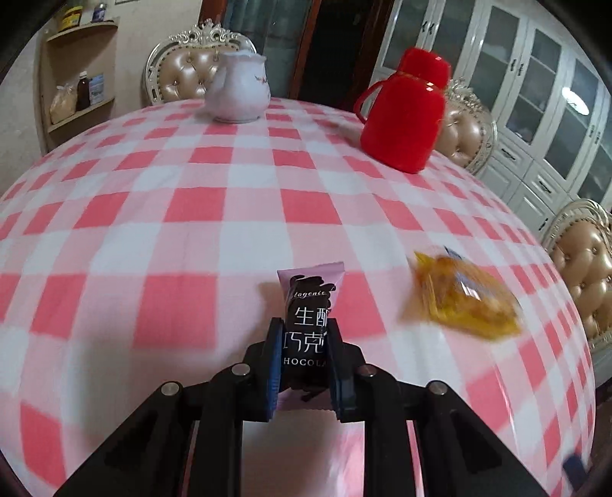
Between the surface at <324, 121> and the surface at <453, 194>, the one that lies farther from the camera is the surface at <324, 121>.
Of the two, the surface at <449, 283> and the surface at <262, 224>, the one nearest the camera is the surface at <449, 283>.
In camera coordinates, the surface at <288, 182> has a depth of 25.3 cm.
